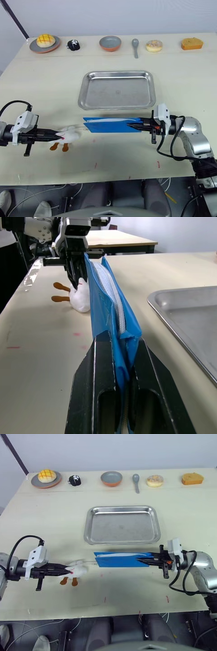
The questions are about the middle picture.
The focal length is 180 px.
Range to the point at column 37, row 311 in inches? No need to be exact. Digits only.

12

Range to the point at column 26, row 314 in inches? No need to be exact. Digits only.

12

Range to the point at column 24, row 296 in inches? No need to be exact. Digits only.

14

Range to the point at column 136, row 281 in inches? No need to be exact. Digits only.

17

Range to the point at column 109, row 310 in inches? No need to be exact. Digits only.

4

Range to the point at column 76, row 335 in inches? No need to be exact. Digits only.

10

